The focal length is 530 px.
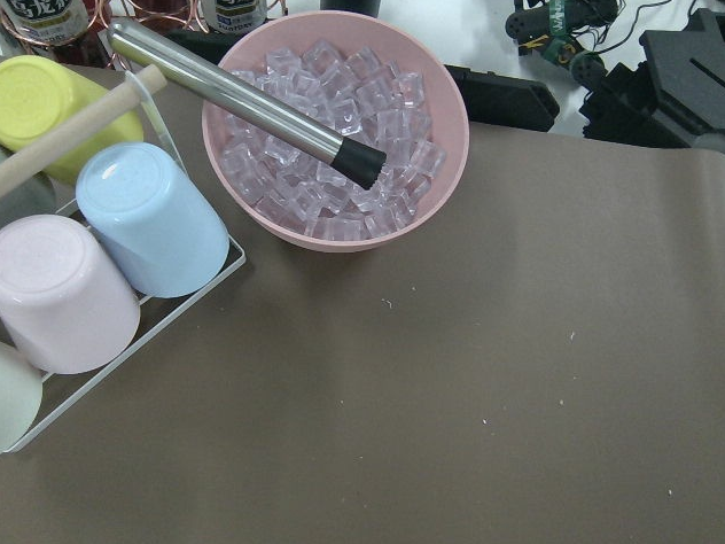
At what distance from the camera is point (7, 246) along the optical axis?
276 millimetres

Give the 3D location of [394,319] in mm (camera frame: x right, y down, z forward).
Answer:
(27, 41, 455)

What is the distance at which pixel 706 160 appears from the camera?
535mm

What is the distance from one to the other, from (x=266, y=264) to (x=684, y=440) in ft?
1.269

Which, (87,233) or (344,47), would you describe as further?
(344,47)

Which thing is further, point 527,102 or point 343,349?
point 527,102

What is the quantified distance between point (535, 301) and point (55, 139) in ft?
1.254

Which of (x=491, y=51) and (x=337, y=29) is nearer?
(x=337, y=29)

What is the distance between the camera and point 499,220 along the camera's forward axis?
19.43 inches

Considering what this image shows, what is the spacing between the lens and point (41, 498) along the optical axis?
0.385 metres

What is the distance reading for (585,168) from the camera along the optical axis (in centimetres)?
52.0

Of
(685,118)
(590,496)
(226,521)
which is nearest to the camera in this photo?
(226,521)

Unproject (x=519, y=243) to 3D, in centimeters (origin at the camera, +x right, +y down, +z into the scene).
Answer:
(14.3, -2.6, 48.9)

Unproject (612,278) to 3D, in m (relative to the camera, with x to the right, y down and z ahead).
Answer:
(0.229, 0.006, 0.489)

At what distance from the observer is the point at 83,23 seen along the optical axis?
488 millimetres

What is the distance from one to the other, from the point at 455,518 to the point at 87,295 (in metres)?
0.311

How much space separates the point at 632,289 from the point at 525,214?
0.119m

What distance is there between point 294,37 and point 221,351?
0.854 ft

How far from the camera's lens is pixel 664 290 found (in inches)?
19.37

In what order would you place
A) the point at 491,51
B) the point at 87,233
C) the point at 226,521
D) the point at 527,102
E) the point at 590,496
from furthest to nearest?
the point at 491,51 > the point at 527,102 > the point at 590,496 > the point at 226,521 > the point at 87,233

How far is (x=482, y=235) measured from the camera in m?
0.487

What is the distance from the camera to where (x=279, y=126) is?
0.381 metres

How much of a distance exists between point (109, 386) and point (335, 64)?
0.315 m
